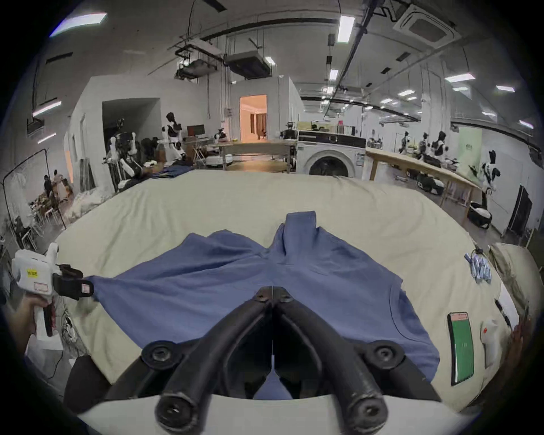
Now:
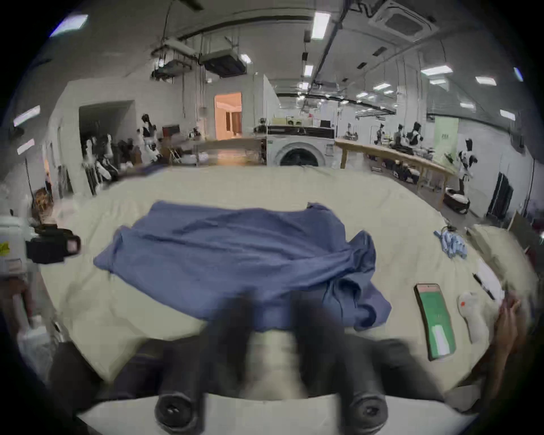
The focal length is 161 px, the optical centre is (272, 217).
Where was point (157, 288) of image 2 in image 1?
[194, 317]
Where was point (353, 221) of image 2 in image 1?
[391, 243]
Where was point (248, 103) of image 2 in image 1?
[273, 106]
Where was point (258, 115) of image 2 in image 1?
[284, 118]
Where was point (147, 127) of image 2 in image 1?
[172, 125]
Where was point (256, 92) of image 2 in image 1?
[281, 95]
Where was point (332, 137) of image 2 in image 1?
[363, 147]
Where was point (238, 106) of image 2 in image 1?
[263, 109]
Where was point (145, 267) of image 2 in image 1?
[177, 290]
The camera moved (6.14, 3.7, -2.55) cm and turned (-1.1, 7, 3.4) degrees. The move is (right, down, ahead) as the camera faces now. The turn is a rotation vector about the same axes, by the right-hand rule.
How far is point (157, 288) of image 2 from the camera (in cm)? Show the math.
In image 1: (194, 317)
Lens distortion: too large to triangulate
Depth ≈ 20.9 cm
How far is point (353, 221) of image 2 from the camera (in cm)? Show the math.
In image 1: (391, 243)
Lens distortion: too large to triangulate
Depth ≈ 41.8 cm
